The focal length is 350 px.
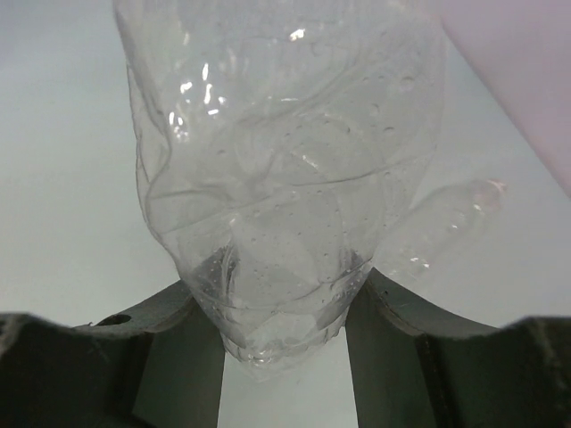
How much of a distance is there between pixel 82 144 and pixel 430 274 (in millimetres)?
402

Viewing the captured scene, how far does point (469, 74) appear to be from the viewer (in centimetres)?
57.1

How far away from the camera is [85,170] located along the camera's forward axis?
34.3 cm

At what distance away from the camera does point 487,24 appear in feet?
1.777

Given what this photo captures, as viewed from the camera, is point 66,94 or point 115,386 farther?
point 66,94

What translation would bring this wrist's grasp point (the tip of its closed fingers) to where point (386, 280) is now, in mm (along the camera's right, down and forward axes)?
(31, 3, -44)

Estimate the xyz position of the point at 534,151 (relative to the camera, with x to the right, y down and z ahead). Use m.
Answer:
(0.386, -0.103, 0.543)

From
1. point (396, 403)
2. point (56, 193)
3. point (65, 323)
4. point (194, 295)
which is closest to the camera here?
point (396, 403)

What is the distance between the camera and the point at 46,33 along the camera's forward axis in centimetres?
39.1

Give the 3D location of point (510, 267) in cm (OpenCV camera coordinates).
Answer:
(28.0, 6.4, 43.8)

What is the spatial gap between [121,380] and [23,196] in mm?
345

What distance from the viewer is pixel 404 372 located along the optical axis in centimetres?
6.4

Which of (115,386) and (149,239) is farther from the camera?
(149,239)

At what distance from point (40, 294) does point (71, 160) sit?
0.435ft

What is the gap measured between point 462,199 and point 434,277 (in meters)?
0.122

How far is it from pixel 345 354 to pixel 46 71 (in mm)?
432

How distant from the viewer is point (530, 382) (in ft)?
0.117

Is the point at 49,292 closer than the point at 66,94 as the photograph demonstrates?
Yes

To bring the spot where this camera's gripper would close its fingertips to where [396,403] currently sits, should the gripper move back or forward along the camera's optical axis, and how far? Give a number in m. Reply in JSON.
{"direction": "back", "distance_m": 0.078}

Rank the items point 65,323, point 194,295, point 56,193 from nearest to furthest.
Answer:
point 194,295 < point 65,323 < point 56,193

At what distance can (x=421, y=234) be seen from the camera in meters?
0.418

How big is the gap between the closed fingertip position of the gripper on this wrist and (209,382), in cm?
6.2

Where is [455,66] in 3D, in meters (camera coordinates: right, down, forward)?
(0.273, -0.247, 0.570)

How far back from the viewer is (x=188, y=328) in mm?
81

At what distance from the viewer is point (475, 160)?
0.496 metres

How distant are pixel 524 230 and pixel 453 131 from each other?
168mm

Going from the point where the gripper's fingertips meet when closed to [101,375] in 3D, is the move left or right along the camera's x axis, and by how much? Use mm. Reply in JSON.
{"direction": "left", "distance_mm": 26}
